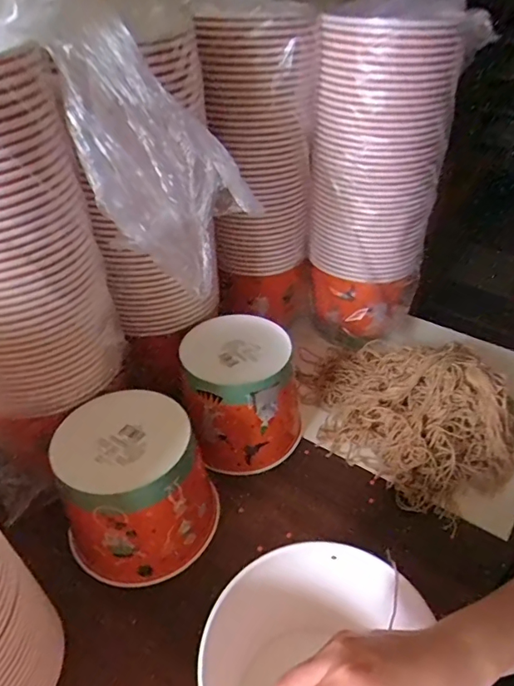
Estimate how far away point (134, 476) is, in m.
0.428
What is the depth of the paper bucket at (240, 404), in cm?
59.1
